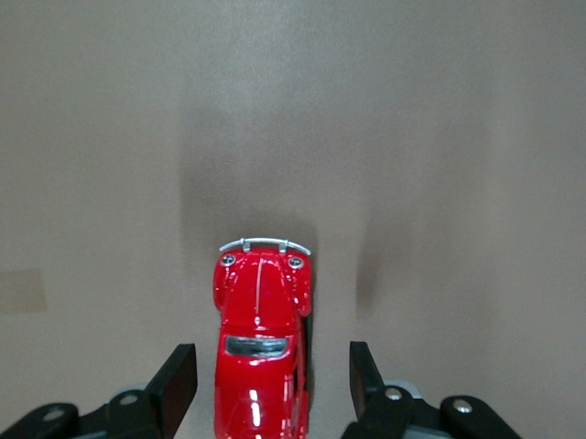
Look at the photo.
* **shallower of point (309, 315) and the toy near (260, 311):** The toy near (260, 311)
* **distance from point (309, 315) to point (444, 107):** 5 inches
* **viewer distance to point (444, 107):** 6 inches
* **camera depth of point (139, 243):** 7 inches
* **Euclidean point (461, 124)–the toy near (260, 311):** 5 inches
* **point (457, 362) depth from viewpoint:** 7 inches
